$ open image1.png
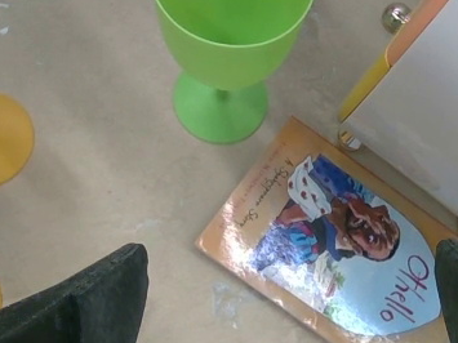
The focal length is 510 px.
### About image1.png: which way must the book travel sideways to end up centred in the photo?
left

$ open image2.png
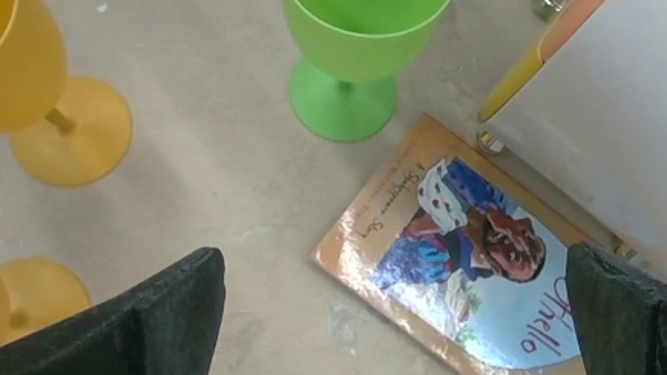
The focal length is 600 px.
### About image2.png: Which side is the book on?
right

